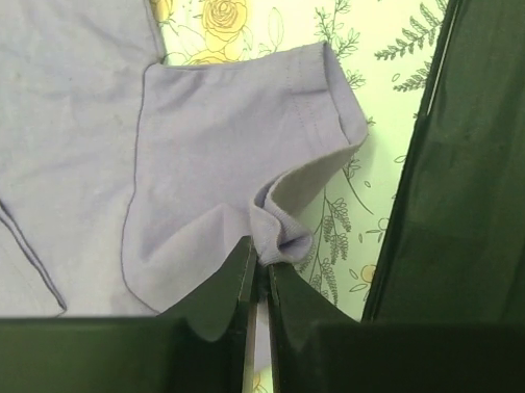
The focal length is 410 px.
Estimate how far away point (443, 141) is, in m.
0.21
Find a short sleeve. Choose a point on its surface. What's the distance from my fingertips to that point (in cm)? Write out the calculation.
Where the fingertips would meet: at (259, 246), depth ~ 14.9 cm
Short sleeve: at (242, 142), depth ~ 23.3 cm
Forward = object depth - fingertip depth = 23.3 - 14.9 = 8.4 cm
Right of the fingertips ~ -1.1 cm
Down from the fingertips ~ -4.9 cm
Distance = sqrt(forward**2 + right**2 + down**2) = sqrt(8.4**2 + (-1.1)**2 + (-4.9)**2) = 9.8 cm
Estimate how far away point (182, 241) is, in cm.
24.8
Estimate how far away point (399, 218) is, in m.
0.22
